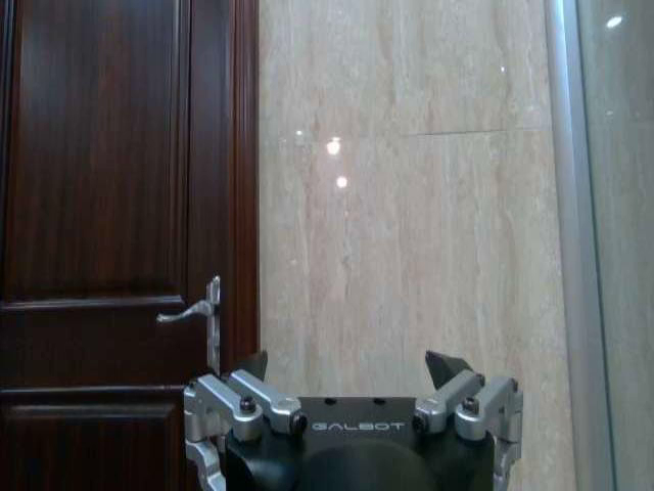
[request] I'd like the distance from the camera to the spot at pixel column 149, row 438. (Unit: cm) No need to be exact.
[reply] 69 cm
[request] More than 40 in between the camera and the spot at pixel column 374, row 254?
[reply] No
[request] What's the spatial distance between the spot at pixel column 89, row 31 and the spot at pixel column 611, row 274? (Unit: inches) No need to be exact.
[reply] 43 in
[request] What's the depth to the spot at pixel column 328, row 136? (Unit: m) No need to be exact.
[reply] 0.59 m
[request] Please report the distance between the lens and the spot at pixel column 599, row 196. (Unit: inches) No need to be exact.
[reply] 19 in
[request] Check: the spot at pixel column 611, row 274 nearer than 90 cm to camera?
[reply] Yes
